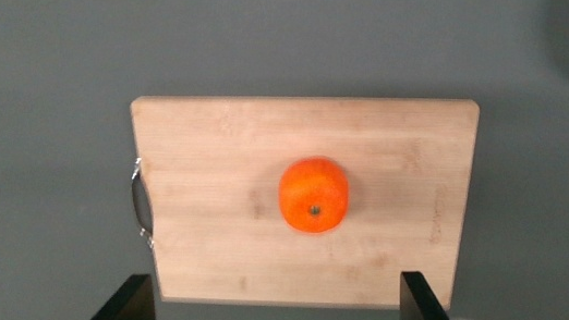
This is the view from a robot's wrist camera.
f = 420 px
Would the cutting board at (216, 155) overhang the gripper more than the orange at (313, 189) does?
Answer: Yes
Which would take fewer copies to span the length of a table: the orange at (313, 189) or the cutting board at (216, 155)?
Answer: The cutting board
